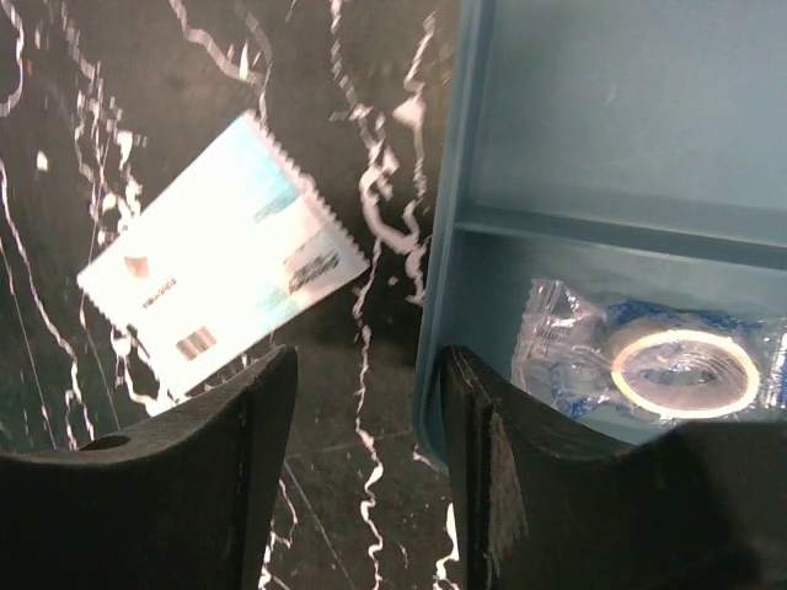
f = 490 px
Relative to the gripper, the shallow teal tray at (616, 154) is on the right.
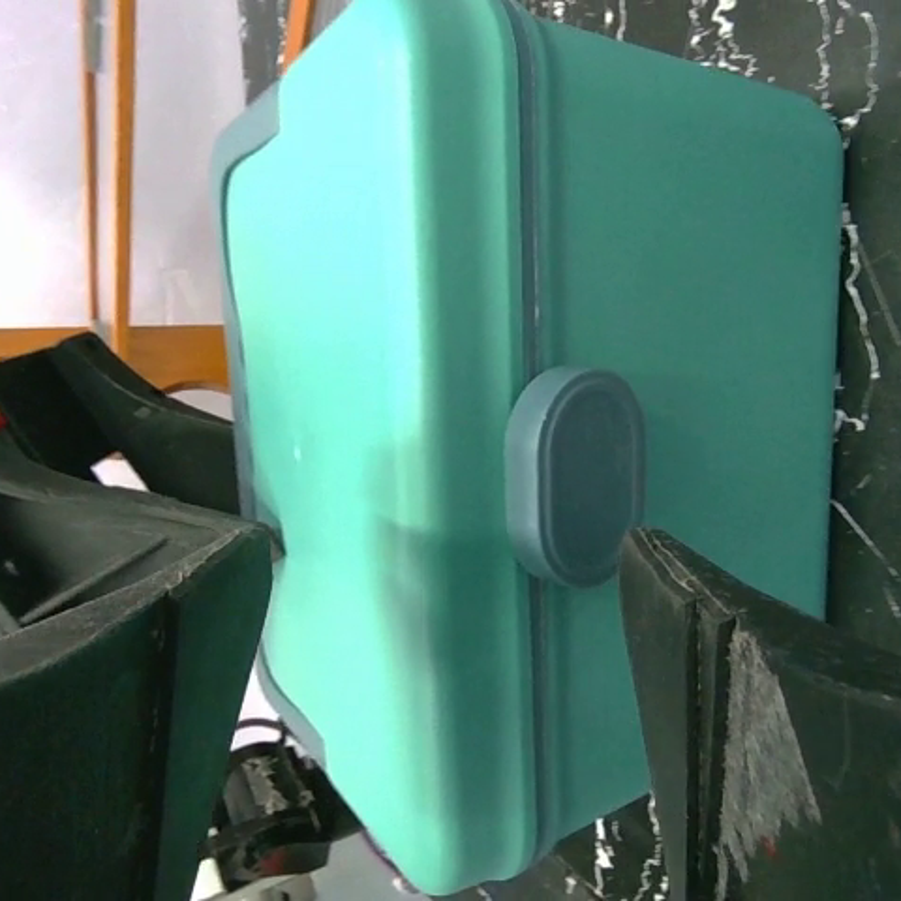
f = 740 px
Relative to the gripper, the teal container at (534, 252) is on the right.
